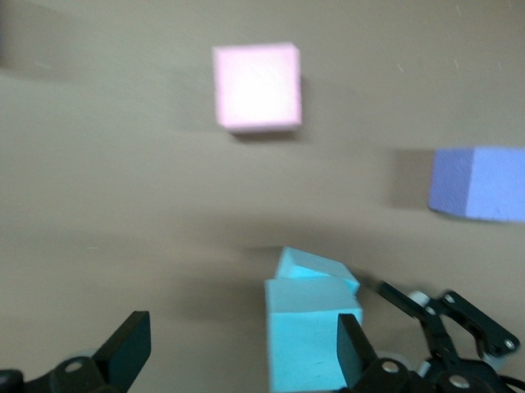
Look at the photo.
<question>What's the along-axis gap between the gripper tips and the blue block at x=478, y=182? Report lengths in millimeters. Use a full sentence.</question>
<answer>Only counting the approach direction, the blue block at x=478, y=182 is forward of the fingertip plane by 96 millimeters.</answer>
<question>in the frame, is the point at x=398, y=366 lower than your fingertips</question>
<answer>Yes.</answer>
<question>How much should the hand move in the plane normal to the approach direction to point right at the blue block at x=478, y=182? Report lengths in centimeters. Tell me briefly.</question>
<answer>It's 18.2 centimeters right and 6.9 centimeters up.</answer>
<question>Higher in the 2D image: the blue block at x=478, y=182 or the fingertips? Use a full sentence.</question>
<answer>In the 2D image, the blue block at x=478, y=182 appears higher than the fingertips.</answer>
